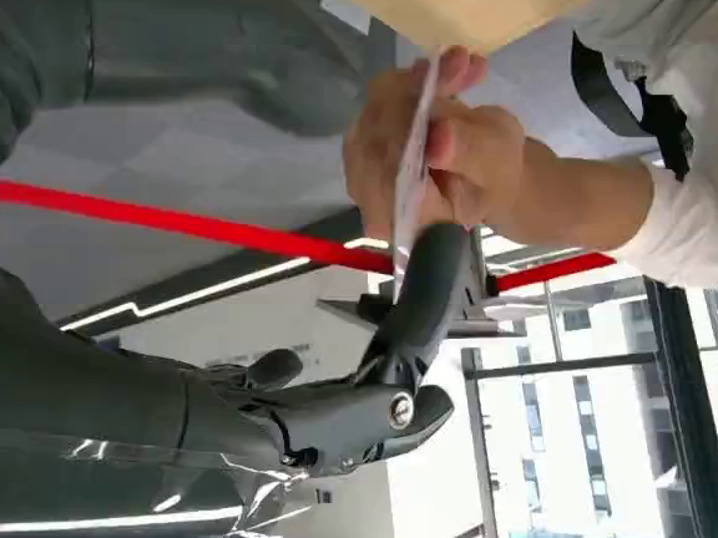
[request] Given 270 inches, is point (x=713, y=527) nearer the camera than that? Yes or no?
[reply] yes
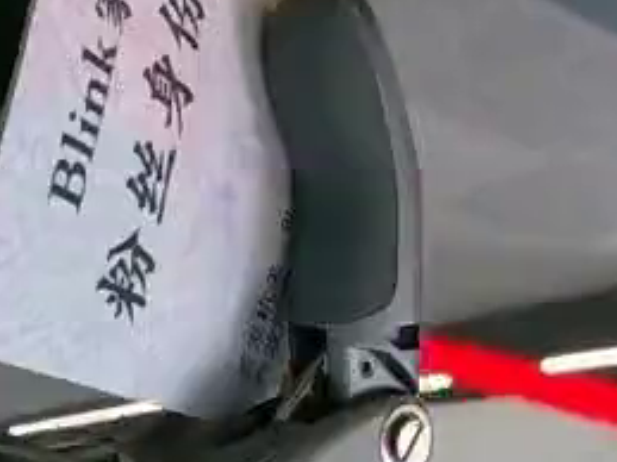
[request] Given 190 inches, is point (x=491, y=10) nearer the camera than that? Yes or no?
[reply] yes
